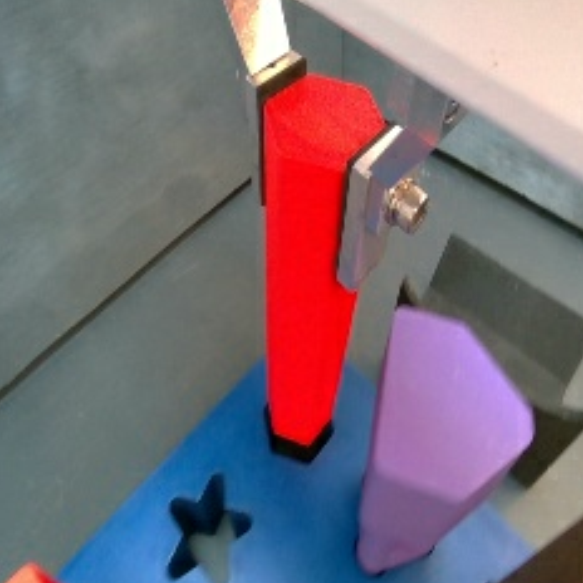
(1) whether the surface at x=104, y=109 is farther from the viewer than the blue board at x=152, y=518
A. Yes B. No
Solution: A.
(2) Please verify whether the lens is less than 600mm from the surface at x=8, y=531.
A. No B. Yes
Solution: B.
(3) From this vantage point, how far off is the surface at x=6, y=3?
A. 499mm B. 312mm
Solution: B.
